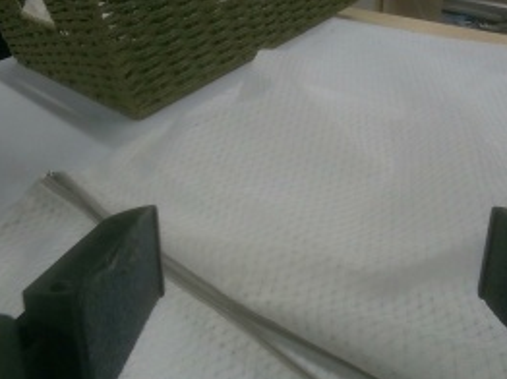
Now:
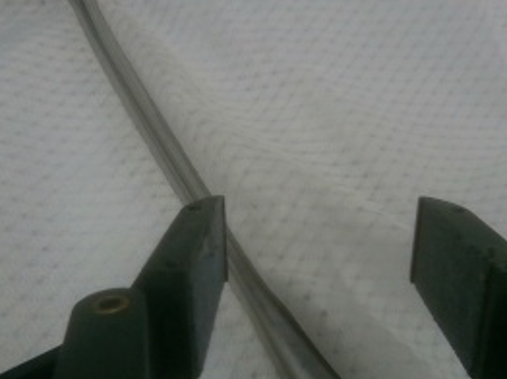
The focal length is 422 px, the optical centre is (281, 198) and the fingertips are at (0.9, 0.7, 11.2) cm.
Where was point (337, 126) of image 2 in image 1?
[268, 217]
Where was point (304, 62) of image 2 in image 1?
[236, 189]
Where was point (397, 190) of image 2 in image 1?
[318, 238]
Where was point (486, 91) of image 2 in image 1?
[352, 165]
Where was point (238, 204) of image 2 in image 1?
[225, 275]
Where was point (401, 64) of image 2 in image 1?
[296, 169]
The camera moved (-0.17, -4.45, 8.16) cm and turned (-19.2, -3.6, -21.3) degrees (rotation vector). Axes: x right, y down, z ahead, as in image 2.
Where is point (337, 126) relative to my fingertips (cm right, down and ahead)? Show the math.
In image 1: (268, 217)
Lens distortion: small
Without the rotation = (268, 217) rotated by (19.2, 3.6, 21.3) degrees = (315, 74)
Parallax in y = 74 − 126 = -52 px
Pixels from centre = 74 − 198 = -124 px
Depth = (focal length × move down − pixels from centre × move ahead) / parallax = (422 × (-4.45) − (-124) × 8.16) / (-52) = (-1877.9 − (-1011.84)) / (-52) = -866.06 / (-52) = 16.7 cm
Right of the camera = (x − centre x) × depth / focal length = (337 − 281) × 16.7 / 422 = 2.2 cm
Down from the camera = (y − centre y) × depth / focal length = (126 − 198) × 16.7 / 422 = -2.8 cm
From the fingertips = (right, down, depth) − fingertips = (2.2, -2.8, 16.7) − (0.9, 0.7, 11.2) = (1.3, -3.5, 5.5) cm
Between the fingers? no
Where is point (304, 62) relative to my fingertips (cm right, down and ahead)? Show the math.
In image 1: (236, 189)
Lens distortion: small
Without the rotation = (236, 189) rotated by (19.2, 3.6, 21.3) degrees = (294, 32)
Parallax in y = 32 − 62 = -30 px
Pixels from centre = 32 − 198 = -166 px
Depth = (focal length × move down − pixels from centre × move ahead) / parallax = (422 × (-4.45) − (-166) × 8.16) / (-30) = (-1877.9 − (-1354.56)) / (-30) = -523.34 / (-30) = 17.4 cm
Right of the camera = (x − centre x) × depth / focal length = (304 − 281) × 17.4 / 422 = 0.9 cm
Down from the camera = (y − centre y) × depth / focal length = (62 − 198) × 17.4 / 422 = -5.6 cm
From the fingertips = (right, down, depth) − fingertips = (0.9, -5.6, 17.4) − (0.9, 0.7, 11.2) = (0.0, -6.3, 6.2) cm
Between the fingers? no
